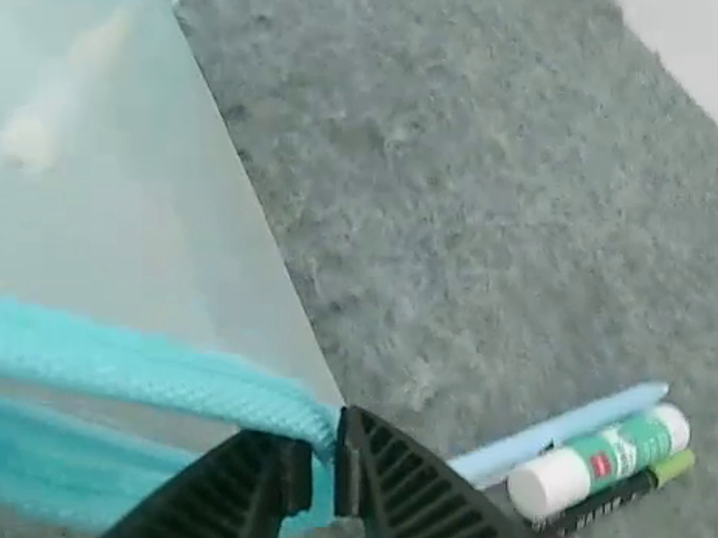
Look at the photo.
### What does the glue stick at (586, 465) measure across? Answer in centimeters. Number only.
1.9

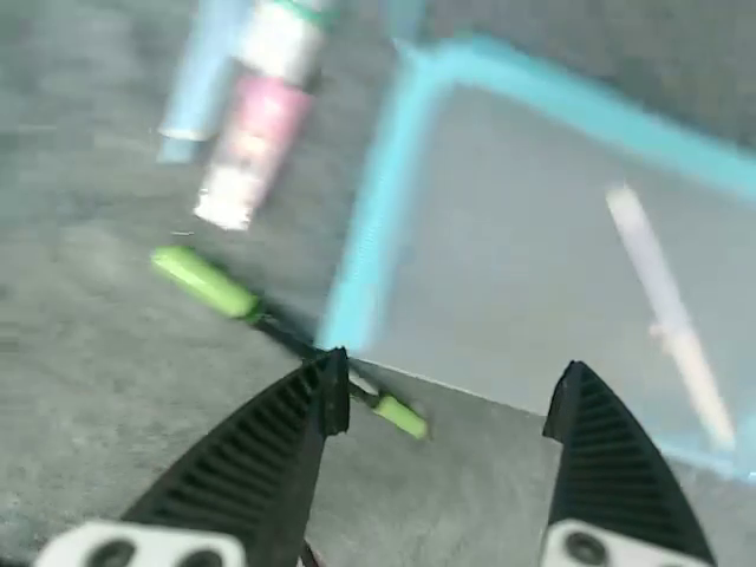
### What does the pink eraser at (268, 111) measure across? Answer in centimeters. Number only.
2.3

